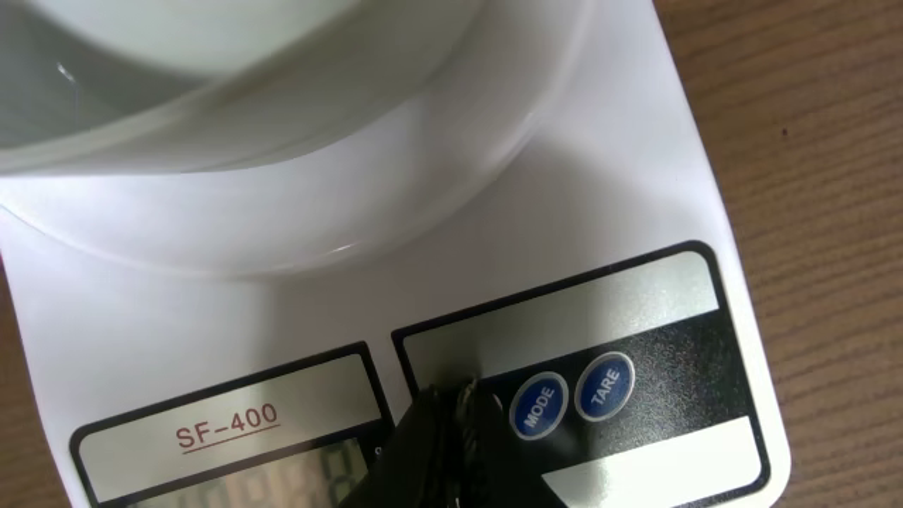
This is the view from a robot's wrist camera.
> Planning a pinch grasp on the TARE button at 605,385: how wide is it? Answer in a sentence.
I'd put it at 1.5 centimeters.
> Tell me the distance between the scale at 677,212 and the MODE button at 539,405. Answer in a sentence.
The distance is about 4.9 centimeters.
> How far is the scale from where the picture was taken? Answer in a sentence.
I'd say 9.3 centimeters.
